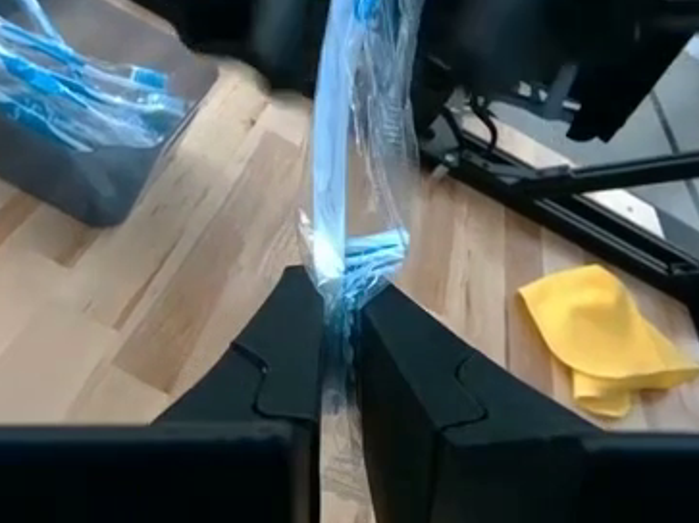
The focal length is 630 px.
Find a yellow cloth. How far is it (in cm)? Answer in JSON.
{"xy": [624, 360], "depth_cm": 51.4}
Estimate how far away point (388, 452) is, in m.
0.07
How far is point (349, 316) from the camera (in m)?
0.09
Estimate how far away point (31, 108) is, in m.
0.39
